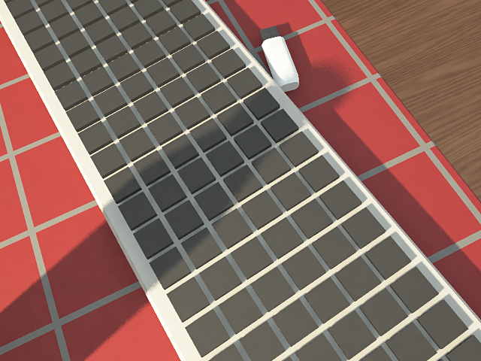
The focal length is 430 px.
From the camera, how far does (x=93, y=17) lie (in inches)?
11.87

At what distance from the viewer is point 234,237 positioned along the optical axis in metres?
0.23

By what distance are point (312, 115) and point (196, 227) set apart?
105 millimetres

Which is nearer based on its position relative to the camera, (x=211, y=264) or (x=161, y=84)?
(x=211, y=264)

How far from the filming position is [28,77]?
305mm

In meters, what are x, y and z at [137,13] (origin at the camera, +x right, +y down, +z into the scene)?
(-0.073, -0.117, 0.304)

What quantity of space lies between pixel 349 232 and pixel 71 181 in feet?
0.55

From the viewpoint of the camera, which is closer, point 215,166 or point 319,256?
point 319,256

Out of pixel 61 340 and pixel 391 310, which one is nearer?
pixel 391 310

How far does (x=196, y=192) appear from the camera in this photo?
9.56 inches

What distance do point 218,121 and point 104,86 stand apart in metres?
0.08

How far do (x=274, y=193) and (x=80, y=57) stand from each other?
0.16m

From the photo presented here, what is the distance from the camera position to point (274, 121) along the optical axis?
255 mm

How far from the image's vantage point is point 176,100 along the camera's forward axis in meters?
0.27

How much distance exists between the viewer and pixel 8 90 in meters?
0.30

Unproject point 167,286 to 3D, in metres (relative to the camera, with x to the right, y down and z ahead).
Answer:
(-0.037, 0.053, 0.219)

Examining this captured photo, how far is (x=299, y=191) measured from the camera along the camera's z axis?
23.5cm

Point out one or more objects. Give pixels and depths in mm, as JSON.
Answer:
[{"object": "plug", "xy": [279, 59], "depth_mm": 283}]
